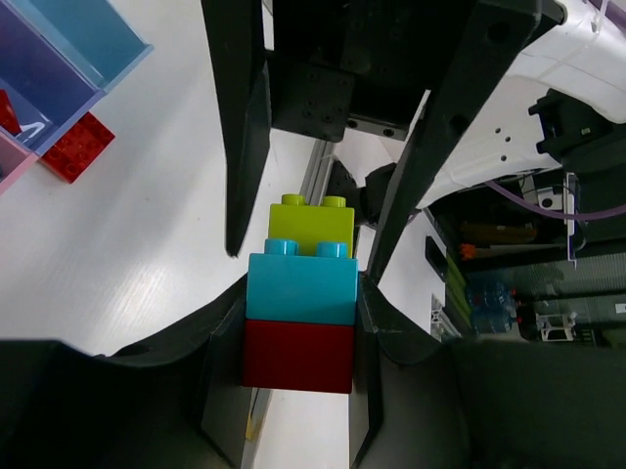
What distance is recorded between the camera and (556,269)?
4.080m

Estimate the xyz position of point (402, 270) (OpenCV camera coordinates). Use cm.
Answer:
(20.1, 7.2, 86.6)

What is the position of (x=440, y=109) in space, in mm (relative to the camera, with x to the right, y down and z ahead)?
(48, -48, 143)

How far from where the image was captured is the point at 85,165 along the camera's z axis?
1.054 feet

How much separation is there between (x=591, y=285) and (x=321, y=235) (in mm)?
4920

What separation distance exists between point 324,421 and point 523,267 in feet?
14.090

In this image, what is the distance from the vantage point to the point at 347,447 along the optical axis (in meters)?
0.573

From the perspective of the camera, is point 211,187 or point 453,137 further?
point 211,187

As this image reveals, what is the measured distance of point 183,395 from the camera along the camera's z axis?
65 mm

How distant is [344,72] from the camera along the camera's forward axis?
169 millimetres

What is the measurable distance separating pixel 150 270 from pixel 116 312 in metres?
0.051

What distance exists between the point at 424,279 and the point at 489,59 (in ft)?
2.919

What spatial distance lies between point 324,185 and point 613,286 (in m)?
4.617

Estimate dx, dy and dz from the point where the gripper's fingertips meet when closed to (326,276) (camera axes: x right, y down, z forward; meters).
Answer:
(0.010, -0.006, -0.037)

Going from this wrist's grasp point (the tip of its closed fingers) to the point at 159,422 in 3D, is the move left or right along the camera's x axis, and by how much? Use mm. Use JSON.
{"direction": "left", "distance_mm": 18}

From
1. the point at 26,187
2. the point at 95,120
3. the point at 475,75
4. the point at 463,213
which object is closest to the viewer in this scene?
the point at 475,75

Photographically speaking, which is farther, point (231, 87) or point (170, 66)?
point (170, 66)

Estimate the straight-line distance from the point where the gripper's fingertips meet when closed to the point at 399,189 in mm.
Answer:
56

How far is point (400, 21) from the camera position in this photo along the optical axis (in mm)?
141

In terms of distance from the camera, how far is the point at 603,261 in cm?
392.0

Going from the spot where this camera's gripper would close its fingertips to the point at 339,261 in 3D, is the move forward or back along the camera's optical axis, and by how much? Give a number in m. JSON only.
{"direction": "back", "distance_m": 0.036}

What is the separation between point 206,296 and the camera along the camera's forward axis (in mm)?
419

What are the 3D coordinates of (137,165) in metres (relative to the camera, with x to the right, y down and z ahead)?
(-0.174, -0.072, 0.379)

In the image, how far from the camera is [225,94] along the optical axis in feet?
0.494

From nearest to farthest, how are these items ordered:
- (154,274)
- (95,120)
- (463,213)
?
(95,120) → (154,274) → (463,213)

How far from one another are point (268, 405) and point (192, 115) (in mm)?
356
